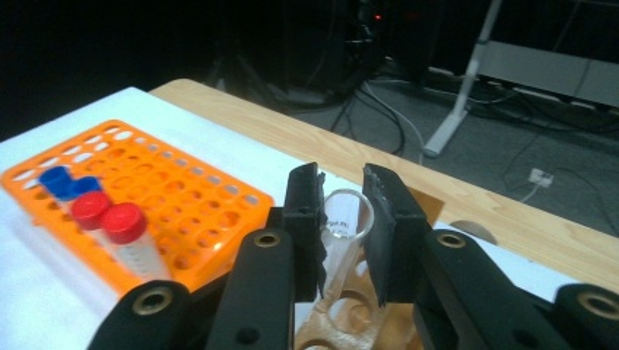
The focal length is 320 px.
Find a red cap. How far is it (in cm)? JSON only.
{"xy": [123, 222], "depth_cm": 16.3}
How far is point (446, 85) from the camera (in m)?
1.89
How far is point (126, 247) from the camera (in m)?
0.17
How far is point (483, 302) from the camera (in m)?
0.05
